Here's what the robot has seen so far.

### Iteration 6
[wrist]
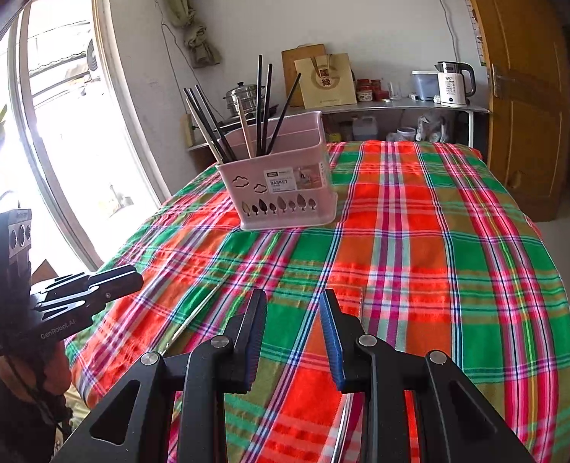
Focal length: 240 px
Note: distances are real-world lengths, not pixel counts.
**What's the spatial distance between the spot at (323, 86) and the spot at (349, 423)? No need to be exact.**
143 cm


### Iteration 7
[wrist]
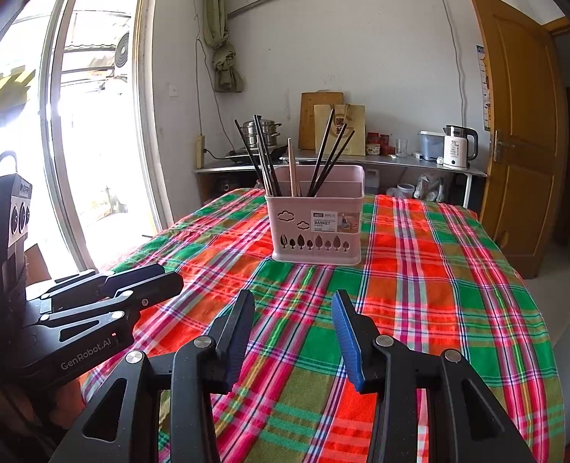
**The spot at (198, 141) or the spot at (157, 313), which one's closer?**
the spot at (157, 313)

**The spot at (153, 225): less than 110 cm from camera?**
no

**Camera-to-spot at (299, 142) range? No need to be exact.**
165 cm

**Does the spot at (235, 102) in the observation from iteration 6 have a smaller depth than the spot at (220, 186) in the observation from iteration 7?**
yes

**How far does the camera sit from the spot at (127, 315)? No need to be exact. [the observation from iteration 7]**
10 cm

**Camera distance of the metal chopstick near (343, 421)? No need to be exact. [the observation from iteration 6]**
12 cm

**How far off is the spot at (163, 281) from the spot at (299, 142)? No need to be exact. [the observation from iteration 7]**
166 cm

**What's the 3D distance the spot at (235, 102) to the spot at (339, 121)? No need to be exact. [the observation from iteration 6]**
69 cm

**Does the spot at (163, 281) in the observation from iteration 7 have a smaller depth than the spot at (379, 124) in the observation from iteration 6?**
yes

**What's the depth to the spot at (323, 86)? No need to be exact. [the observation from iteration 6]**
116 cm

